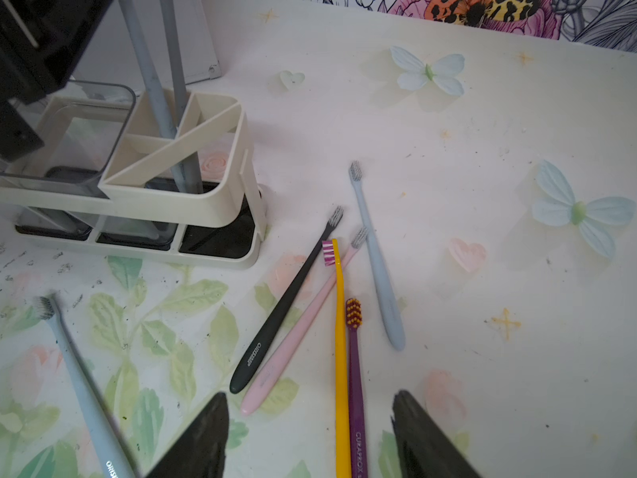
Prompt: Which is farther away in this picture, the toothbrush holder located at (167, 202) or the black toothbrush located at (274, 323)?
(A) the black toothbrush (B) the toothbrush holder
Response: A

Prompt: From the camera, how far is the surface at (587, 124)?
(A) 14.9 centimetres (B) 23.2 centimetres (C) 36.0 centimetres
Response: C

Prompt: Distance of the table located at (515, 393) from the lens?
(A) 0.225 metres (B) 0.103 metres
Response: A

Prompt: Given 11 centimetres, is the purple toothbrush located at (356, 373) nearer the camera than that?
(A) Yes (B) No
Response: B

